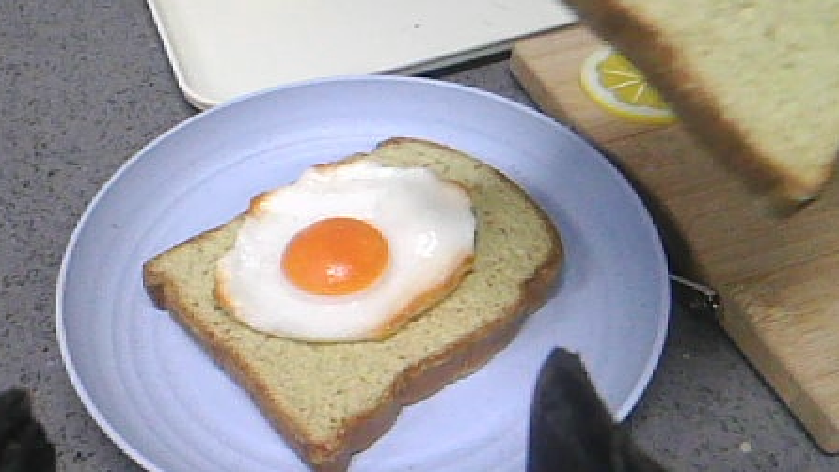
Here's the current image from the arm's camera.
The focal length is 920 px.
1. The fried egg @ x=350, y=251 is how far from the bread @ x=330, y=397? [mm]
Roughly 57 millimetres
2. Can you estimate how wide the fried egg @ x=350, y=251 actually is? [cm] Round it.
Roughly 9 centimetres
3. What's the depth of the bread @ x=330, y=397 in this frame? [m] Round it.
Roughly 0.31 metres
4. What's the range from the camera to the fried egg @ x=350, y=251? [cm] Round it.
Roughly 34 centimetres
